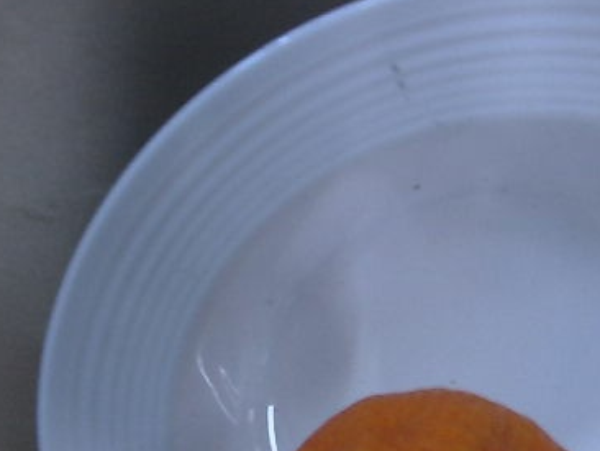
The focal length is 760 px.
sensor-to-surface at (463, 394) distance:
14.6 cm.
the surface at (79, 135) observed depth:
18.2 cm.
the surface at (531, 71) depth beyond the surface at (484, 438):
3.3 cm.
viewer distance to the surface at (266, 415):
19.7 cm.
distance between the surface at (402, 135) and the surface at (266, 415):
8.1 cm.
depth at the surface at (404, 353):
19.0 cm.
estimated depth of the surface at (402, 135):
17.4 cm.
